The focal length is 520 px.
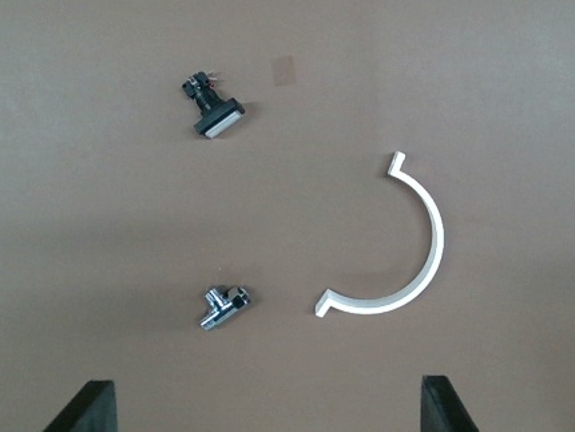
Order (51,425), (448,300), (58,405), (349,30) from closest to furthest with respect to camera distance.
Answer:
(51,425) < (349,30) < (448,300) < (58,405)

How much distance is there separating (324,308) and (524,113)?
29.6cm

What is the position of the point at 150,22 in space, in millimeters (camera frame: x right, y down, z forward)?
(-143, -203, 536)

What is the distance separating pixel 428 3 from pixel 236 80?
8.47 inches

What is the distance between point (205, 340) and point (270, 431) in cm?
12.9

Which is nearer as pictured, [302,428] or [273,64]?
[273,64]

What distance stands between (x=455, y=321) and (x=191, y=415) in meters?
0.314

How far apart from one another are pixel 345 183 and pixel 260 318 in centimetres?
17.6

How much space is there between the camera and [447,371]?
578 mm

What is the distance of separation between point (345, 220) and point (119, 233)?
0.246 meters

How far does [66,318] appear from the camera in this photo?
0.588 metres

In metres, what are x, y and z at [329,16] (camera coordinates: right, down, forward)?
(0.044, -0.207, 0.527)

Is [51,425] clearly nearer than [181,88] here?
Yes

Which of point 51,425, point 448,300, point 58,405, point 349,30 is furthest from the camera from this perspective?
point 58,405

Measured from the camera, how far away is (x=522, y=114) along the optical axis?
53.3cm

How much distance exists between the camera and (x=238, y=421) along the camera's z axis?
59.7 cm

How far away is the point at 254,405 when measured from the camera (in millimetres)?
593

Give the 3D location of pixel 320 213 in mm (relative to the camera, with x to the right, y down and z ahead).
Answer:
(35, -3, 558)

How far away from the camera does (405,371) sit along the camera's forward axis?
1.902ft

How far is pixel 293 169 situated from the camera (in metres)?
0.552

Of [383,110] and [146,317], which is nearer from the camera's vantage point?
[383,110]

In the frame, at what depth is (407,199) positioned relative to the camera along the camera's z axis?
1.808ft

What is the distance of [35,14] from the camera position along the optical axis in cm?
54.1
